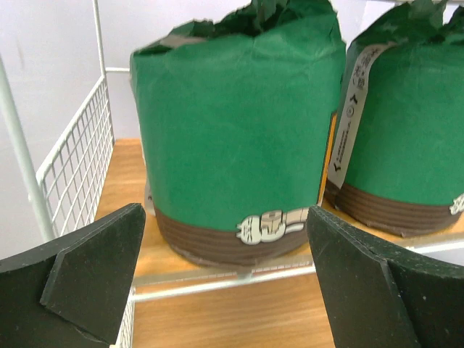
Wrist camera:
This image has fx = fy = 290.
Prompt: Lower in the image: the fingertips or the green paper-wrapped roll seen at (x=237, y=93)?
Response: The fingertips.

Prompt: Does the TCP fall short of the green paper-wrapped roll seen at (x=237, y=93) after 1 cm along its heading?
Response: Yes.

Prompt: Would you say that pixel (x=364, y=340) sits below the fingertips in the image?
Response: Yes.

